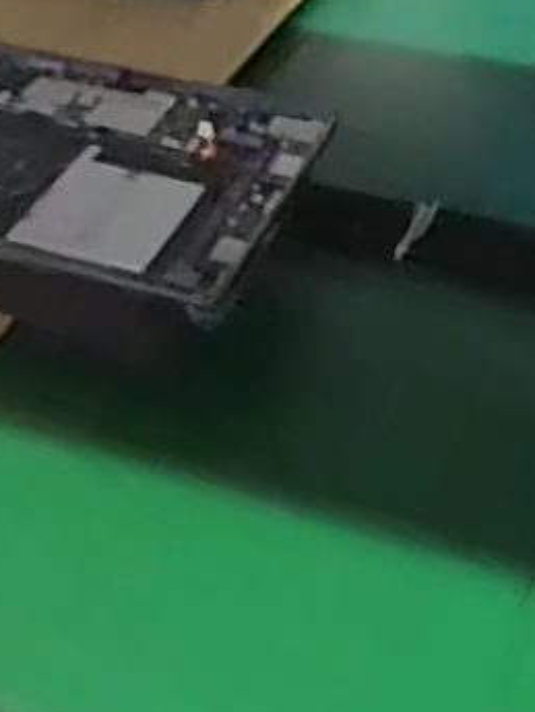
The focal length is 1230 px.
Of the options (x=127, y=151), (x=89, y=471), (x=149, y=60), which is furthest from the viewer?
(x=149, y=60)

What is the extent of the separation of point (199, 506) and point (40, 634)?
8.9 cm

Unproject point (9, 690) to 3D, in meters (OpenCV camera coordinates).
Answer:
(-0.111, 0.143, 0.535)

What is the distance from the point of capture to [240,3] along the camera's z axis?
0.818 metres

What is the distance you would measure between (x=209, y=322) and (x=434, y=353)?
0.354 ft

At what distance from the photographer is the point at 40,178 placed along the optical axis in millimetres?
626

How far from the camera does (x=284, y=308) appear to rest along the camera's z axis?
1.855 feet

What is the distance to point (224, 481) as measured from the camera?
0.564 meters

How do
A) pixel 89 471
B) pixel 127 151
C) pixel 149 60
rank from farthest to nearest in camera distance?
pixel 149 60 > pixel 127 151 > pixel 89 471

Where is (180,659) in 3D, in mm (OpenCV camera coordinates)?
(-39, 134, 554)

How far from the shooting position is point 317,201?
613mm

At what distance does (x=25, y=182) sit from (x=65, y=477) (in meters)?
0.163

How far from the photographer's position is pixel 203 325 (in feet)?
1.820

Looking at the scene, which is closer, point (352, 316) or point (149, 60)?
point (352, 316)

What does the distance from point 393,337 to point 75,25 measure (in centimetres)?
36.7

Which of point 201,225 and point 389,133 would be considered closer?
point 201,225

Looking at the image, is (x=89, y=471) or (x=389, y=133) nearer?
(x=89, y=471)

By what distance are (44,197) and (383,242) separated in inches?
6.77

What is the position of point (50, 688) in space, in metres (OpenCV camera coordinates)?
(-0.094, 0.144, 0.541)

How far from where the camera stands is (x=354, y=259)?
594 mm

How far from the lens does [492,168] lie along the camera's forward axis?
918 millimetres

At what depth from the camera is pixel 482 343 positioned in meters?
0.584
